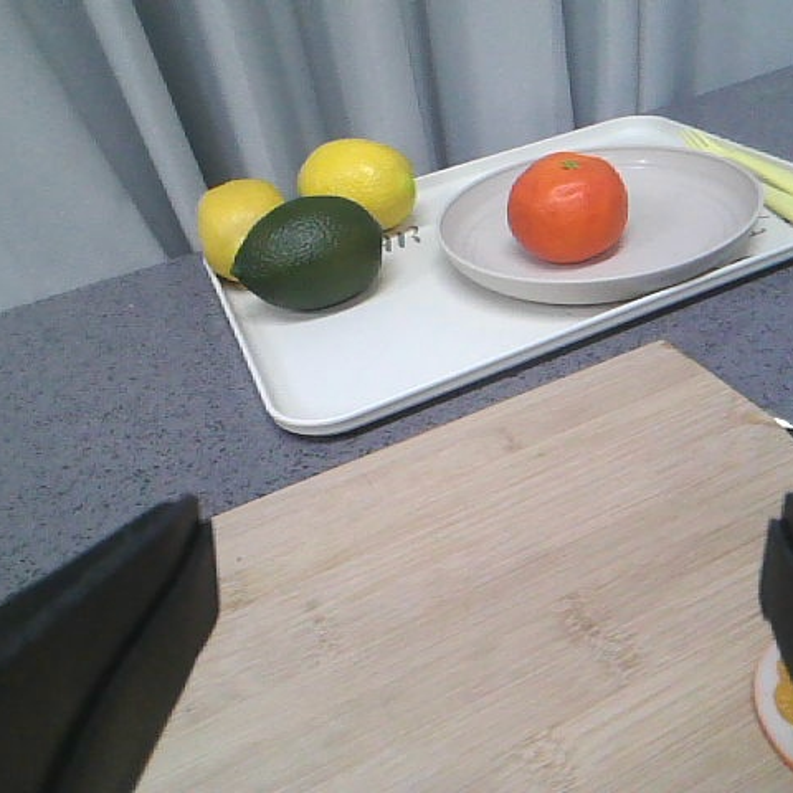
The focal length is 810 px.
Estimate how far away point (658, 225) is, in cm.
51.8
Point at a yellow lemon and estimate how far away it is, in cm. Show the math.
Pixel: (365, 172)
Edges: (309, 155), (413, 198)
Size in pixels = √((413 - 309)² + (198 - 155)²) = 113 px
Physical size ≈ 7.5 cm
Depth = focal length · physical size / size in pixels = 810 · 7.5 / 113 = 53.8 cm
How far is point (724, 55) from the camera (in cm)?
76.5
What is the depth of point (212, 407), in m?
0.42
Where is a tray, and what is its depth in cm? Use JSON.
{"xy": [428, 331], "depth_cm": 45.1}
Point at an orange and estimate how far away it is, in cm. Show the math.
Pixel: (569, 202)
Edges: (508, 208), (626, 208)
Size in pixels = 626 - 508 = 118 px
Physical size ≈ 6.9 cm
Depth = focal length · physical size / size in pixels = 810 · 6.9 / 118 = 47.4 cm
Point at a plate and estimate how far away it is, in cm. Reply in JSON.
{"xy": [693, 199], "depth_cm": 53.7}
